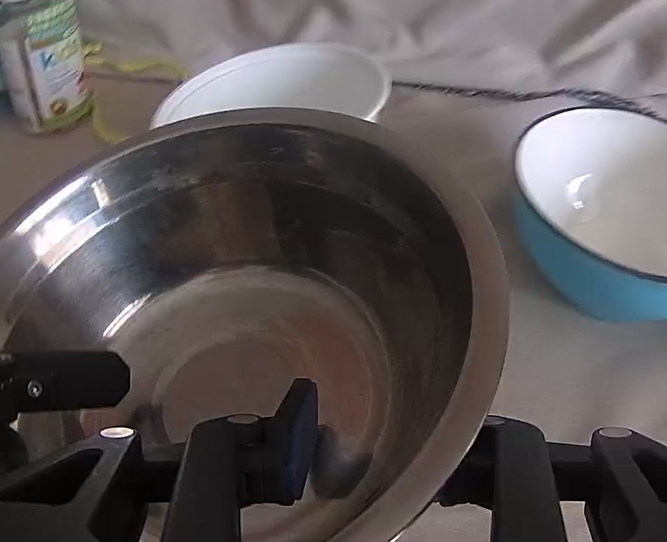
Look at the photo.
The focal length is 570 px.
the surface at (75,309) ↔ the surface at (147,466) distance	0.113 m
the surface at (350,244) depth estimate	0.167 m
the surface at (75,309) camera depth	0.182 m
viewer distance to the surface at (147,466)	0.087 m
